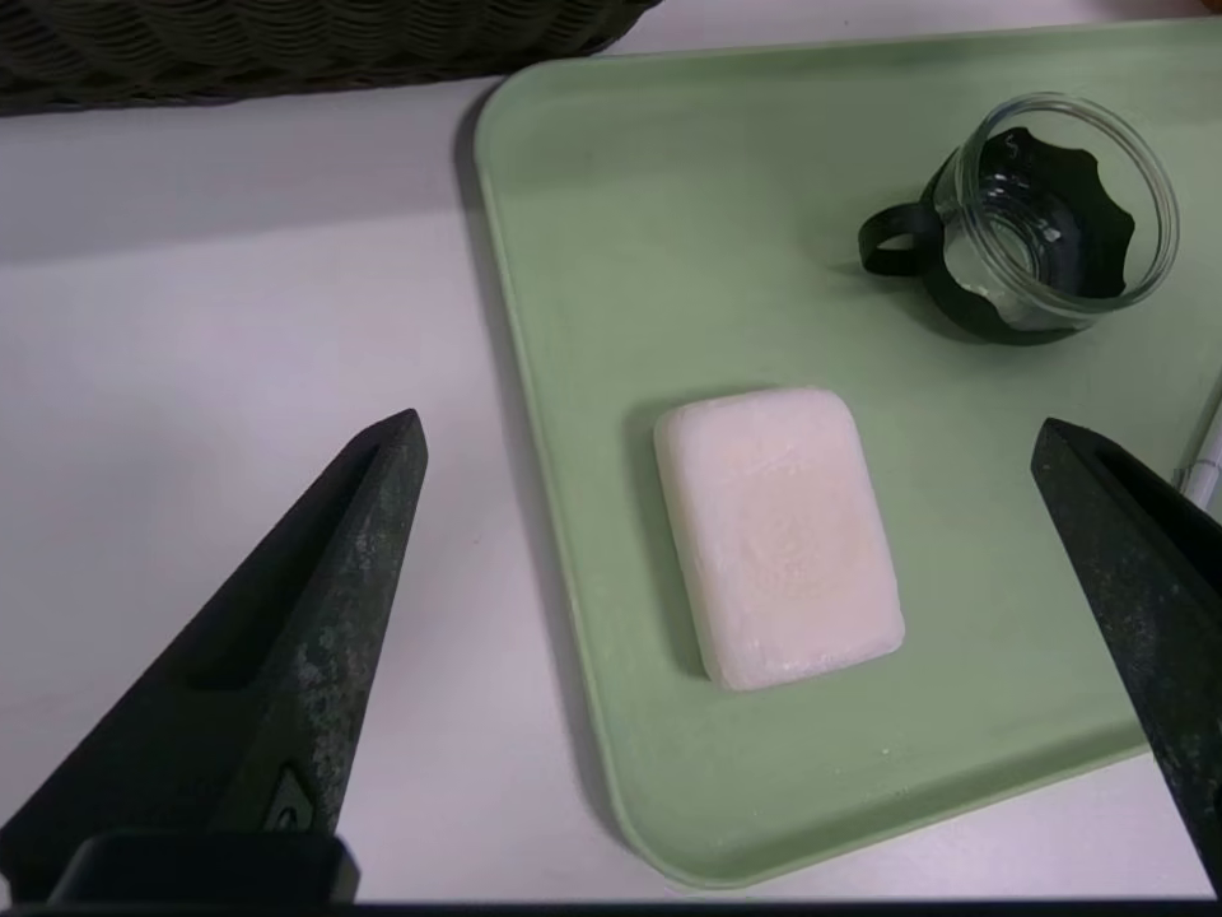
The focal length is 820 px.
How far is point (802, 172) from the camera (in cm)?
30.1
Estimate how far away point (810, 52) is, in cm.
30.7
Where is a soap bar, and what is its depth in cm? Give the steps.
Pixel: (779, 535)
Edges: (745, 393), (813, 676)
Size in the image = sqrt((813 - 745)**2 + (676 - 393)**2) = 291 px
Physical size ~ 8.5 cm
Distance from the camera = focal length * physical size / size in the image = 820 * 8.5 / 291 = 24.0 cm
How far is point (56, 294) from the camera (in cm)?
24.5
